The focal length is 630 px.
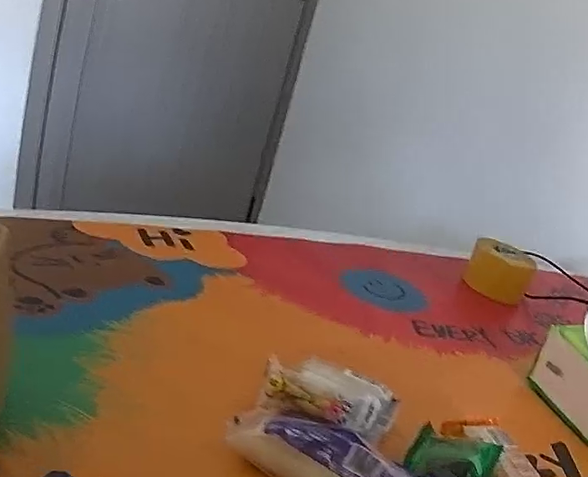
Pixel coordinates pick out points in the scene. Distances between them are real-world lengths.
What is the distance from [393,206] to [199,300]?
1.129 metres

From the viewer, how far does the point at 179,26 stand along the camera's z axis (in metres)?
1.875

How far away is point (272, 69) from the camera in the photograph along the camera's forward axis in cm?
206.7

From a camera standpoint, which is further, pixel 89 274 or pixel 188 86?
pixel 188 86

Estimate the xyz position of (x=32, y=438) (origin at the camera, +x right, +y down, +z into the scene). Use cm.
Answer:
(-13.8, 10.3, 29.6)

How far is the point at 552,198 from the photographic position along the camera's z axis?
3.636ft

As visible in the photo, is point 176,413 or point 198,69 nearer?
point 176,413

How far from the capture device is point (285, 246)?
0.651 m

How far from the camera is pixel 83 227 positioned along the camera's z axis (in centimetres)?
55.8

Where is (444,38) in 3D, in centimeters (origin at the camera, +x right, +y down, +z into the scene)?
(36.3, -48.9, 142.1)

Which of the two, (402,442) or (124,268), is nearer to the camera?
(402,442)

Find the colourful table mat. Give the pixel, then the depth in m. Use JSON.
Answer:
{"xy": [156, 409], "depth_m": 0.349}

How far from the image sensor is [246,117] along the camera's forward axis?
82.74 inches

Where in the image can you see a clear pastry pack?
(329,393)

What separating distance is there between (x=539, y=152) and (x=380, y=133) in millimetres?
557

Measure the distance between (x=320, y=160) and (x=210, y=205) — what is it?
1.607 feet

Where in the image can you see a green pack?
(448,456)

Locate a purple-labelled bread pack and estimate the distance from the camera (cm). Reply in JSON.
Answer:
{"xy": [326, 469], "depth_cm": 30.7}

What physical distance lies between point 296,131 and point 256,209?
357 mm

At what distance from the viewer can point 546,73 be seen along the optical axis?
3.721 ft

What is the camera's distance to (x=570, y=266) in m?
1.056
